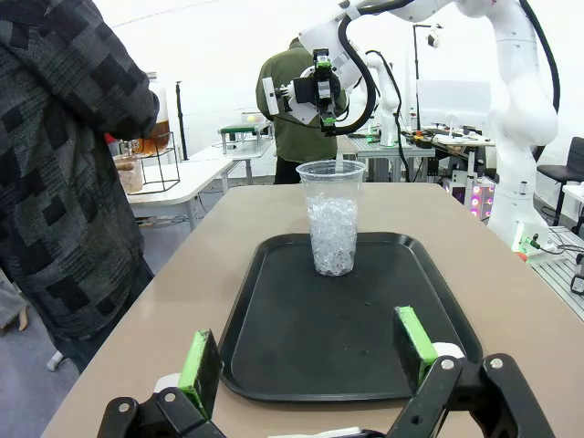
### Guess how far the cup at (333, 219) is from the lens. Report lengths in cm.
41.4cm

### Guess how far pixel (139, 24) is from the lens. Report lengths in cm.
303.1cm

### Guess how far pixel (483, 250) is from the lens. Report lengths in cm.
49.3cm

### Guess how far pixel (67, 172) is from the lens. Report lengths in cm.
38.0cm

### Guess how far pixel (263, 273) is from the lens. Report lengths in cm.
47.5cm

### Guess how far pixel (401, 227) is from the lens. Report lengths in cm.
59.8cm

